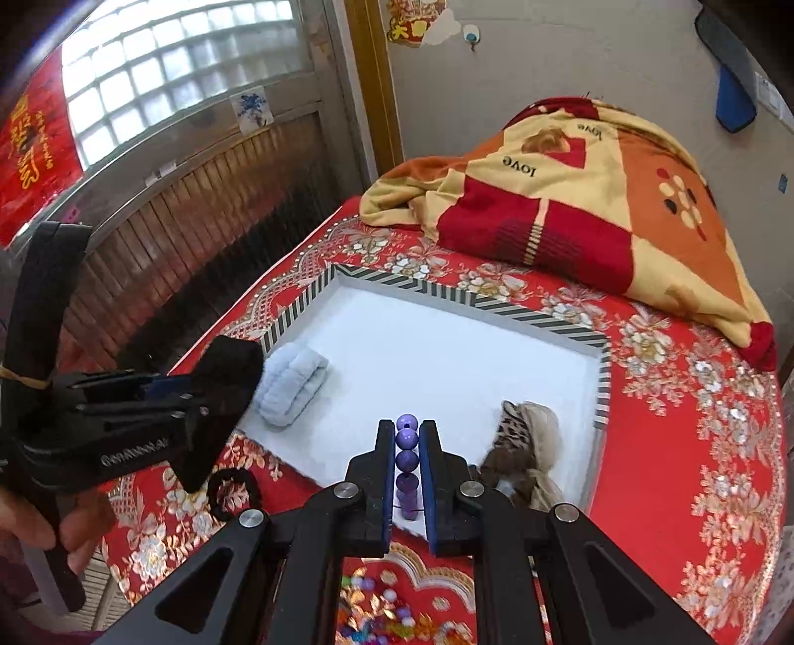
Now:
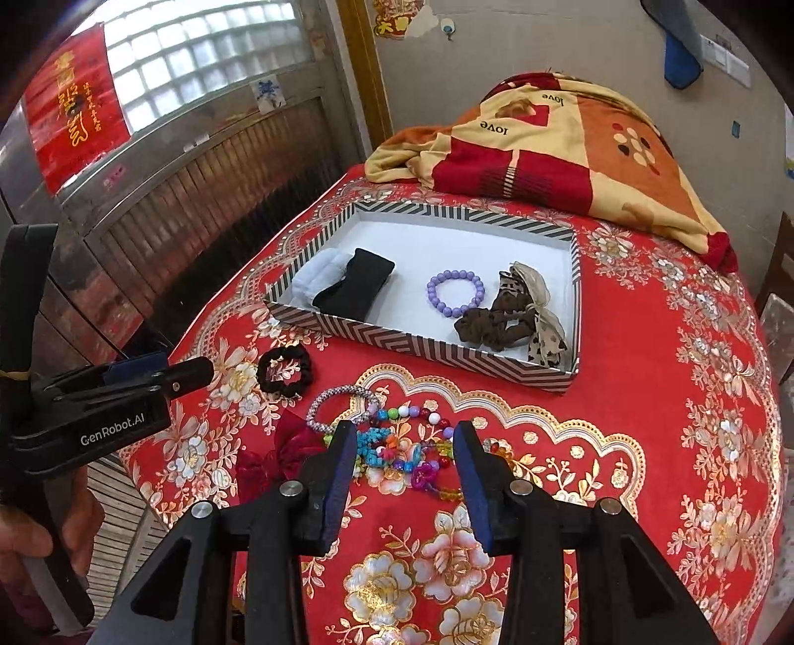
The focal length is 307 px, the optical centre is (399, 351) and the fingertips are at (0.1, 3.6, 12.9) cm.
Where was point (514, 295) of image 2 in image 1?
[515, 447]
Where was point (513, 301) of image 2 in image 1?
[512, 460]
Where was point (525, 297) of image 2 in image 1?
[527, 457]
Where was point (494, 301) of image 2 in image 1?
[488, 455]
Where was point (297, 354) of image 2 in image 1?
[248, 480]
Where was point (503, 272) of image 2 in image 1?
[508, 402]
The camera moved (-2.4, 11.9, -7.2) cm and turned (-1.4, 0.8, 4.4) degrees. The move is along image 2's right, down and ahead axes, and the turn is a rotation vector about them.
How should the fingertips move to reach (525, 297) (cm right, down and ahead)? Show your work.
Same point in image 1: (527, 457)
Lens distortion: too large to triangulate
Depth ≈ 27.6 cm
Right of the camera ≈ 12.2 cm
Down from the camera ≈ -5.2 cm
Offset = (right, down, depth) − fingertips = (12.2, -5.2, 27.6) − (0.1, 3.6, 12.9) = (12.1, -8.8, 14.7) cm
Is that point where the fingertips would close? no
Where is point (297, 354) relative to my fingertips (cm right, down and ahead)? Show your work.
Same point in image 1: (248, 480)
Lens distortion: too large to triangulate
Depth ≈ 30.4 cm
Right of the camera ≈ -10.6 cm
Down from the camera ≈ 0.3 cm
Offset = (right, down, depth) − fingertips = (-10.6, 0.3, 30.4) − (0.1, 3.6, 12.9) = (-10.7, -3.3, 17.5) cm
Is that point where the fingertips would close? no
